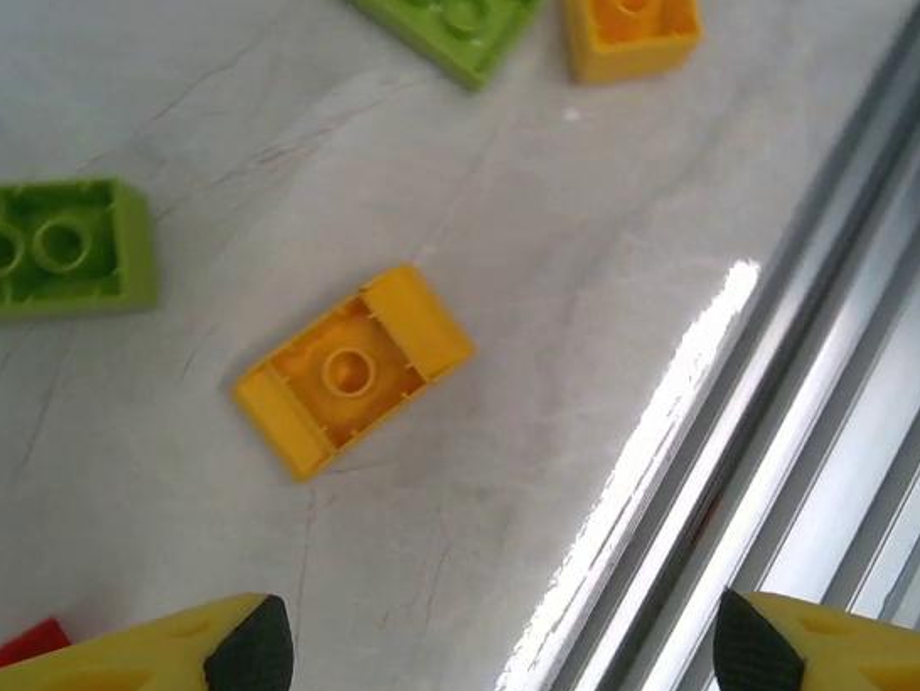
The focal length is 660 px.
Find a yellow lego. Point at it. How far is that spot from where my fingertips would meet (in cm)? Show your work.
Where the fingertips would meet: at (503, 628), depth ~ 9.3 cm
Yellow lego: at (369, 354), depth ~ 17.4 cm
Forward = object depth - fingertip depth = 17.4 - 9.3 = 8.1 cm
Right of the fingertips ~ -3.4 cm
Down from the fingertips ~ -4.1 cm
Straight-line distance = sqrt(forward**2 + right**2 + down**2) = sqrt(8.1**2 + (-3.4)**2 + (-4.1)**2) = 9.7 cm
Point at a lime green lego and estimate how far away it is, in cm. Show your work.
Position in the image: (56, 248)
Opposite edges: (56, 182), (63, 312)
Apparent size = sqrt((63 - 56)**2 + (312 - 182)**2) = 130 px
Real size ~ 3.3 cm
Distance = focal length * real size / apparent size = 660 * 3.3 / 130 = 16.8 cm
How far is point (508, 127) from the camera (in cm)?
19.8
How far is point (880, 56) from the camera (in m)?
0.210
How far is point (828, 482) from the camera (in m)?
0.207
